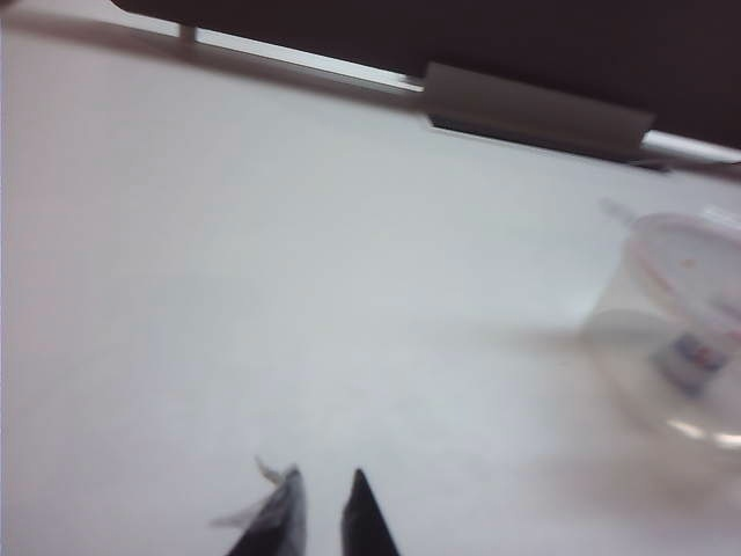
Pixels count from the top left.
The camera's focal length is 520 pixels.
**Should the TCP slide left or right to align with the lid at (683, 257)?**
It's right for the lid at (683, 257).

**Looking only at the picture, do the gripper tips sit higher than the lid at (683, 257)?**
No.

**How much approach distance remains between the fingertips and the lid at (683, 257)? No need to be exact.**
The lid at (683, 257) is 26 centimeters ahead.

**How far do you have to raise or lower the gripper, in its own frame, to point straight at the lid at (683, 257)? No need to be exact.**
It's 8 centimeters down.

